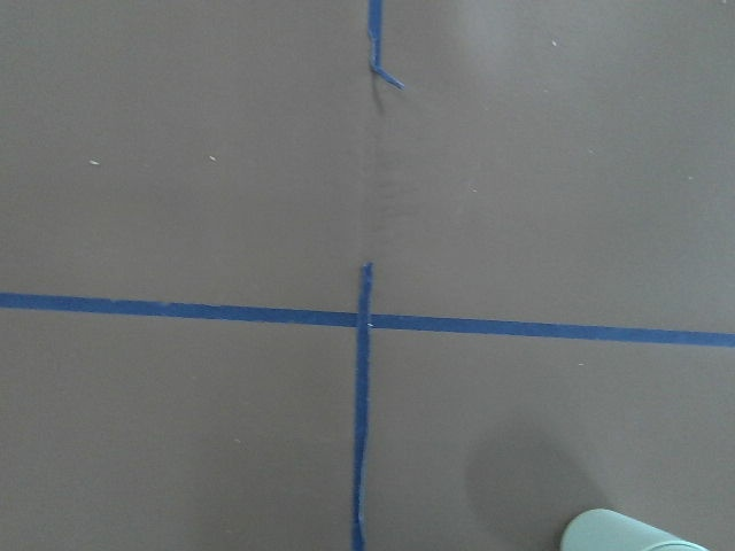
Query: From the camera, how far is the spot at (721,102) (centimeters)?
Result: roughly 40.1 cm
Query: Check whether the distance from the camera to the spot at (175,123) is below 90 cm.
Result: yep
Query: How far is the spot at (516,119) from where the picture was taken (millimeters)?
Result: roughly 385 mm
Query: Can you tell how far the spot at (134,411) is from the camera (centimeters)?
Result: roughly 34.9 cm
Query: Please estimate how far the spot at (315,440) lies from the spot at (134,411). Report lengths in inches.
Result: roughly 4.7 in
